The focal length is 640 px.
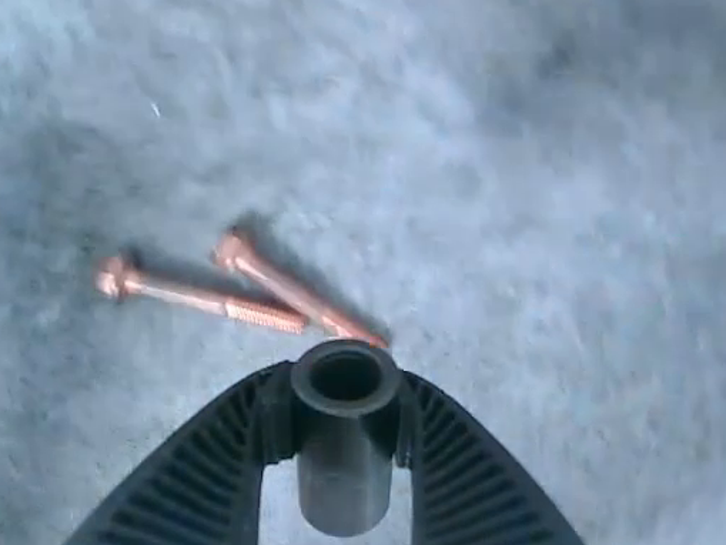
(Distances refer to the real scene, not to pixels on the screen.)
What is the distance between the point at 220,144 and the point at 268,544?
166 mm

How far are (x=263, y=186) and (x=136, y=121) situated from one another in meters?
0.047

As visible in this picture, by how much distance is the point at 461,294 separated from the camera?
237 mm

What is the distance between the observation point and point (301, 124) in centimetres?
22.1

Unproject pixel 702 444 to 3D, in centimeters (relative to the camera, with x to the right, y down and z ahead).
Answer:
(13.4, 6.8, 24.9)

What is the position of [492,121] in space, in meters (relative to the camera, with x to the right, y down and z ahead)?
(0.044, -0.051, 0.218)

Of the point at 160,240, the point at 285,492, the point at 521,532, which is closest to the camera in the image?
the point at 521,532

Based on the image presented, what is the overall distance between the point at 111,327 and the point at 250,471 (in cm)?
16.9

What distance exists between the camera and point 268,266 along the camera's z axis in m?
0.227

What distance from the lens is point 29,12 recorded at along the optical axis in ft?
0.707

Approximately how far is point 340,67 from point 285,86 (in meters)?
0.019

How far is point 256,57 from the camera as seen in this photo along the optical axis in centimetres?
21.6

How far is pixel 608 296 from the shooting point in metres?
0.234

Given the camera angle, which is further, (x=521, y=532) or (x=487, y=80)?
(x=487, y=80)

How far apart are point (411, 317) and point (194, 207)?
0.289 ft

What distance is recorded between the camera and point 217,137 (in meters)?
0.224

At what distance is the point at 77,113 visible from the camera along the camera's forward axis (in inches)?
8.82

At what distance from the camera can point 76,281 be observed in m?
0.242

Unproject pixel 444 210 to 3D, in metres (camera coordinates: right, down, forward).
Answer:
(0.029, -0.022, 0.228)

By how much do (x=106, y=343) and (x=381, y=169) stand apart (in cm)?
12.4

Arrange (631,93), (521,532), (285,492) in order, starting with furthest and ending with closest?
1. (285,492)
2. (631,93)
3. (521,532)

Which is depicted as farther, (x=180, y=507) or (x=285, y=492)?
(x=285, y=492)

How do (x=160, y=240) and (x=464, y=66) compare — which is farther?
(x=160, y=240)
